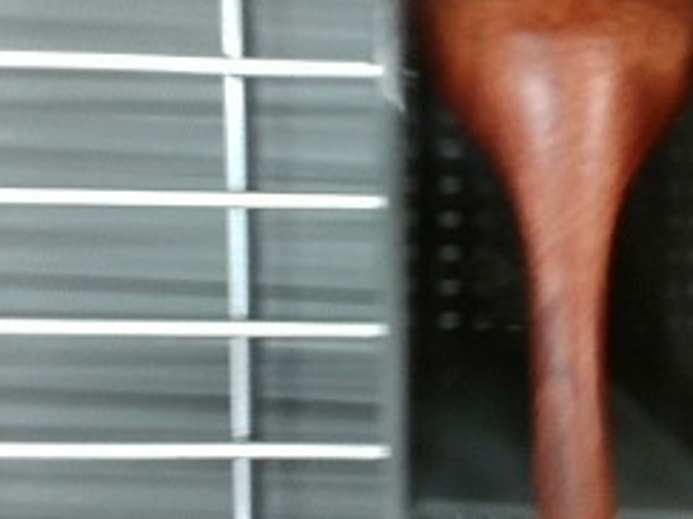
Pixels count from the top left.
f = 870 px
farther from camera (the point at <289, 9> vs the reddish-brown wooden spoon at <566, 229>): The point at <289, 9>.
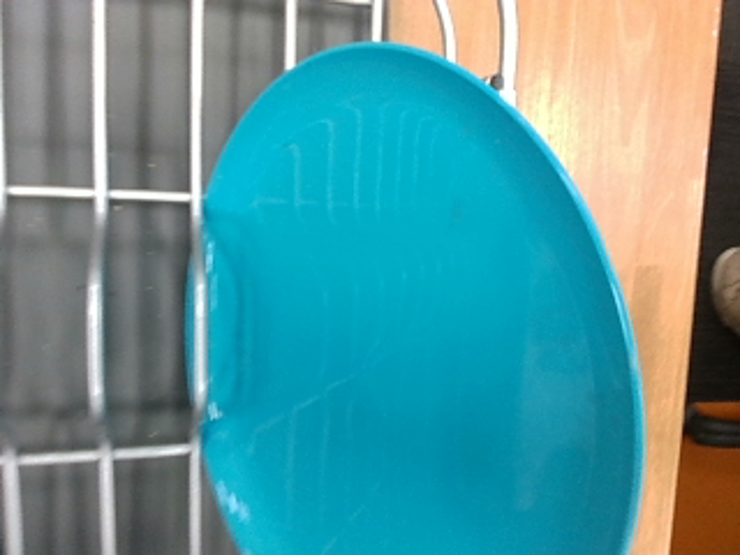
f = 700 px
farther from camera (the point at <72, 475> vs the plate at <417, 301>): The point at <72, 475>.
